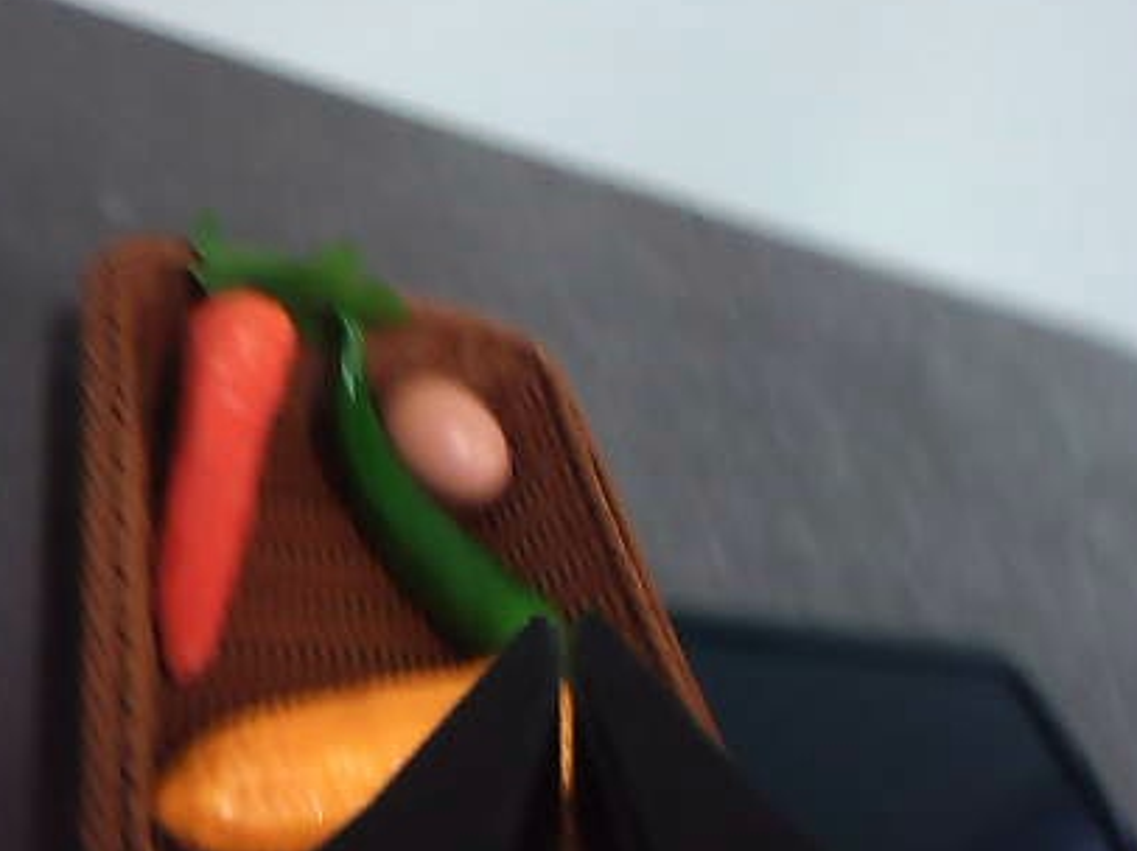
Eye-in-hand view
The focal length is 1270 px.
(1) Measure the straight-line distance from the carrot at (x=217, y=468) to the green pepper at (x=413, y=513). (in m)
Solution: 0.079
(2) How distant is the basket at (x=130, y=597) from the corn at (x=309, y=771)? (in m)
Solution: 0.067
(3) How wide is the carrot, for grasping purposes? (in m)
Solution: 0.029
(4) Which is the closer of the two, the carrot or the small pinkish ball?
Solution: carrot
